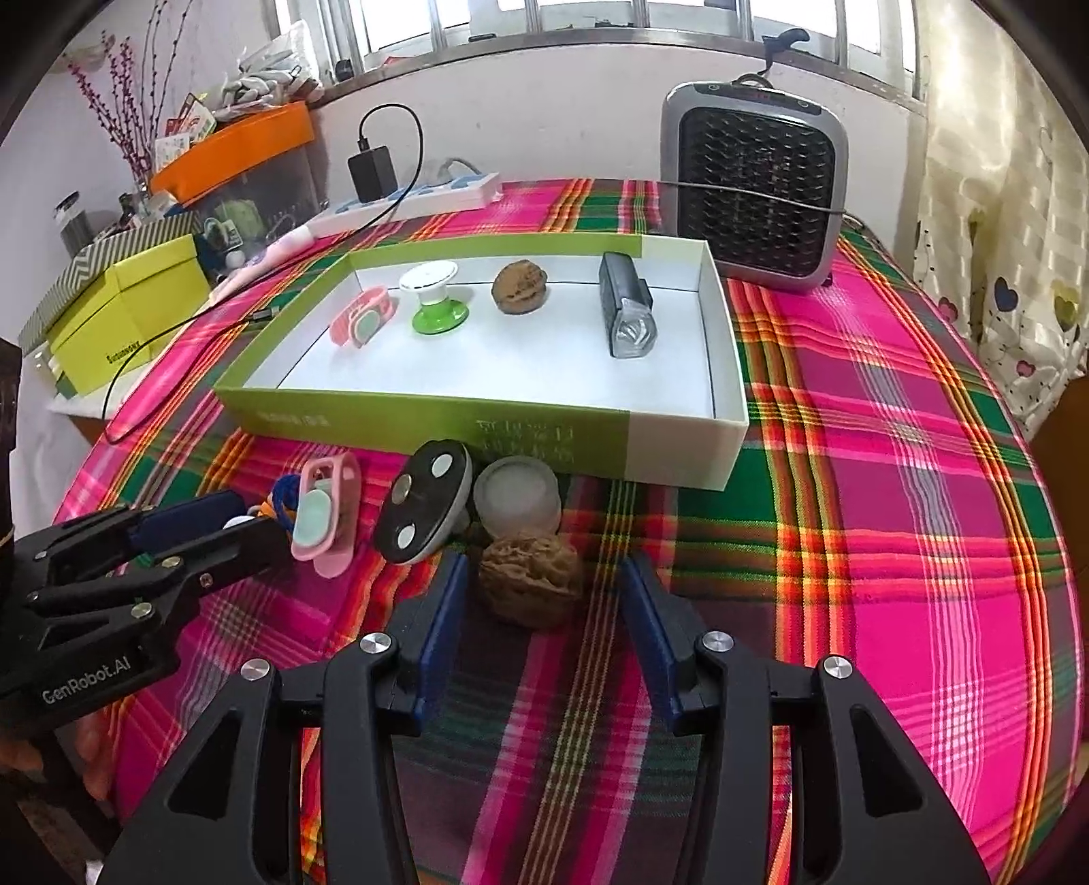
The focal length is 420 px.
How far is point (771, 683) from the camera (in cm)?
6.6
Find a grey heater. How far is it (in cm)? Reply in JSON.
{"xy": [754, 161], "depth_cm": 16.8}
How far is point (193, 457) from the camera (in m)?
0.191
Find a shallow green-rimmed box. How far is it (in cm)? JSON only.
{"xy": [383, 397], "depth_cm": 13.9}
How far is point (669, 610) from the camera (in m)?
0.089
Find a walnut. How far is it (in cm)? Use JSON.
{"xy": [531, 576], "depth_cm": 11.0}
